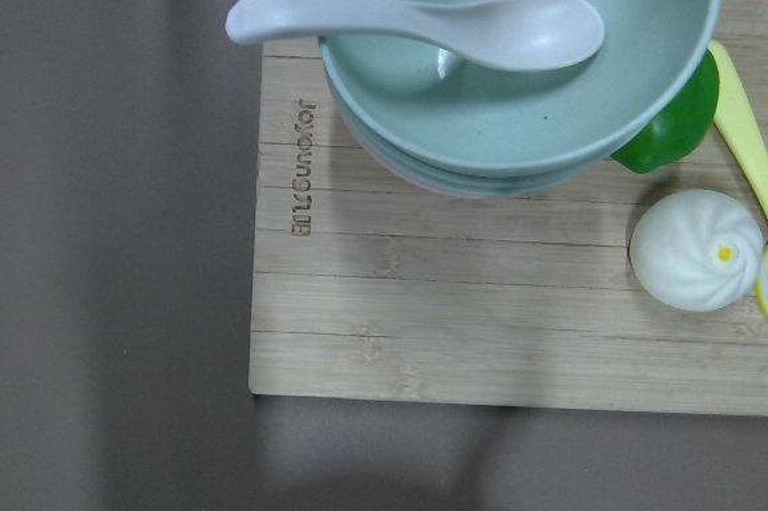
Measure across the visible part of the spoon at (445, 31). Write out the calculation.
True size ≈ 15.1 cm
Endpoints: (226, 31), (605, 31)
Size in the image = 605 - 226 = 379 px
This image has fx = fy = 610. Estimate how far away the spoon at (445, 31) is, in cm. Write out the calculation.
Depth = focal length * true size / size in the image = 610 * 15.1 / 379 = 24.3 cm
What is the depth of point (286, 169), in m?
0.318
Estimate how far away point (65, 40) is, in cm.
32.9
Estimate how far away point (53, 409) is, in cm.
33.2
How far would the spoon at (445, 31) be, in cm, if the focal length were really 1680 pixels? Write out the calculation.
Depth = focal length * true size / size in the image = 1680 * 15.1 / 379 = 66.9 cm
